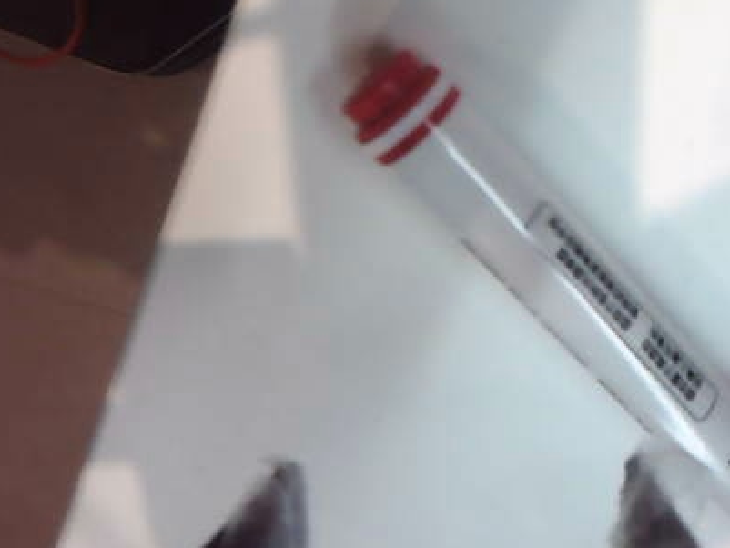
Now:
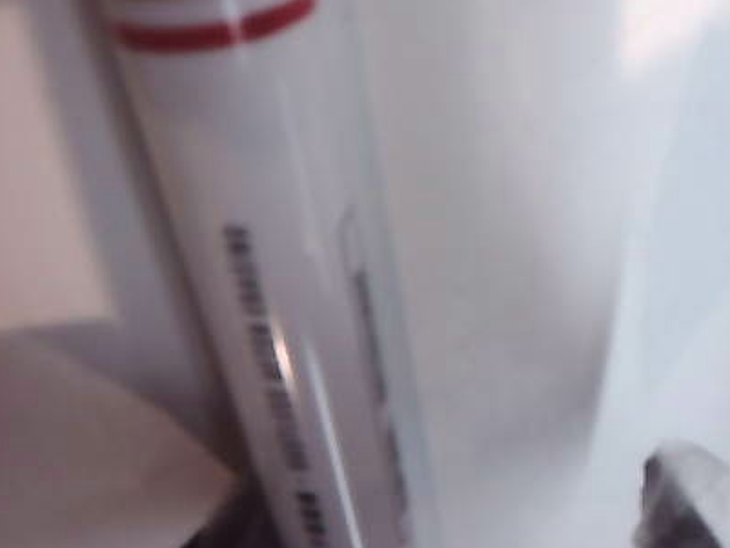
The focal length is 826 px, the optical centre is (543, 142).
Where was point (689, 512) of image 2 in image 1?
on the gripper
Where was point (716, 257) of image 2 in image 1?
out of view
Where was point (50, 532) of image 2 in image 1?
out of view
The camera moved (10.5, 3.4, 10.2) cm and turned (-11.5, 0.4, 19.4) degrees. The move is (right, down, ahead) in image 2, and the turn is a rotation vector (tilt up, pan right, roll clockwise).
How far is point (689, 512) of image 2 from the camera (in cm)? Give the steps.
Match in image 1: it moves with the camera, so can't triangulate
Depth by eye: about 8.4 cm
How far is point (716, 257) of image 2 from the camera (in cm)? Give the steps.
Match in image 1: out of view, so can't triangulate
Depth by eye: about 10.6 cm
